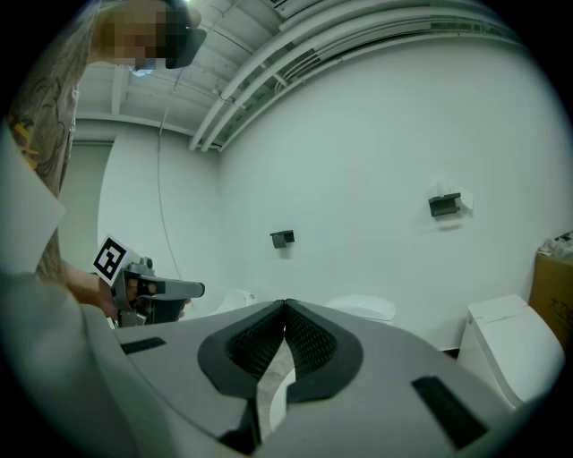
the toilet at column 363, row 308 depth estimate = 52.8 cm.
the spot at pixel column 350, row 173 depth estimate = 83.1 cm.
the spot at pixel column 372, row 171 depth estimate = 74.0 cm.
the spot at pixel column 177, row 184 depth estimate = 145.4 cm.
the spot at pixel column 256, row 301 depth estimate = 113.4 cm.
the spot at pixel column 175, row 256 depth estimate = 131.2 cm.
